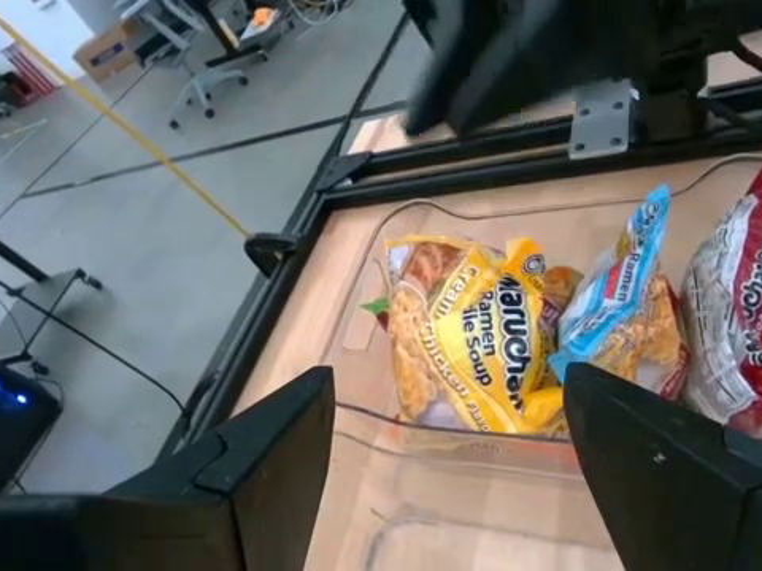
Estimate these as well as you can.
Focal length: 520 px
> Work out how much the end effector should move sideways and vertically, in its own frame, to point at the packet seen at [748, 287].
right: 159 mm and down: 27 mm
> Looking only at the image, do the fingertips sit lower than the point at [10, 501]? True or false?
false
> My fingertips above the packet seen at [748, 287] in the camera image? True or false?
false
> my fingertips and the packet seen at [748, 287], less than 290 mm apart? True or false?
true
